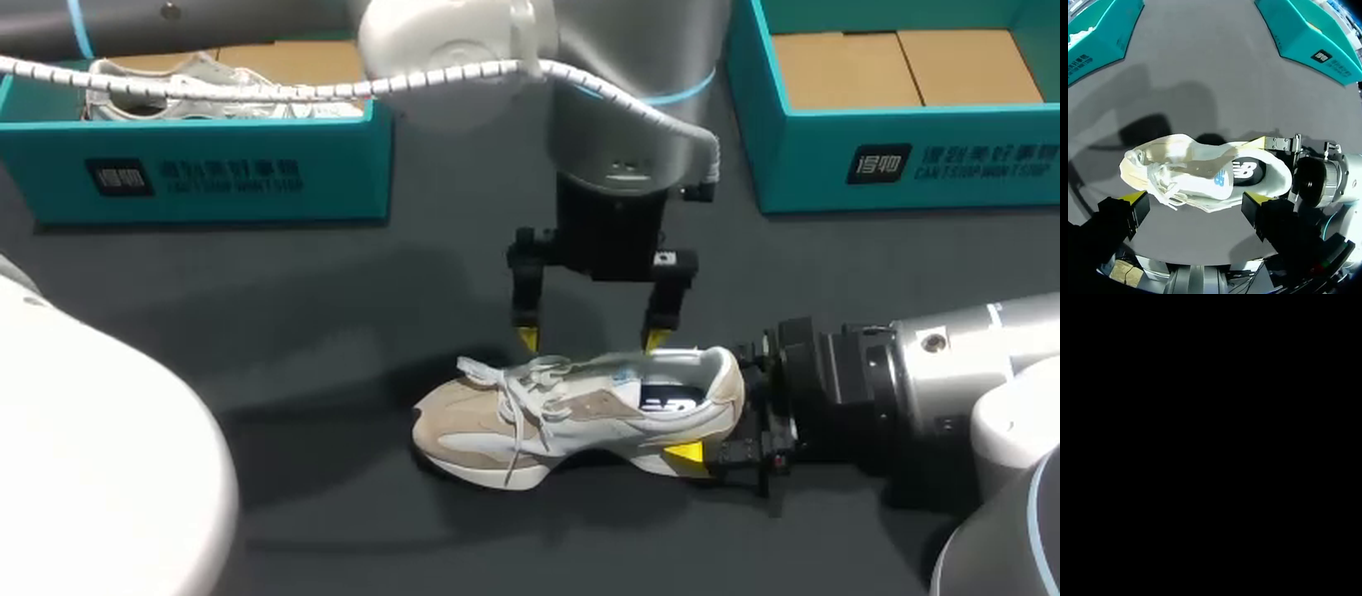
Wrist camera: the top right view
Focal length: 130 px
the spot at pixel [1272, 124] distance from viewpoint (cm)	25.8
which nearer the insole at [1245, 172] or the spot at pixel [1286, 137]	insole at [1245, 172]
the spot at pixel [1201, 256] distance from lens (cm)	27.6
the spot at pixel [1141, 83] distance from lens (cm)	22.8
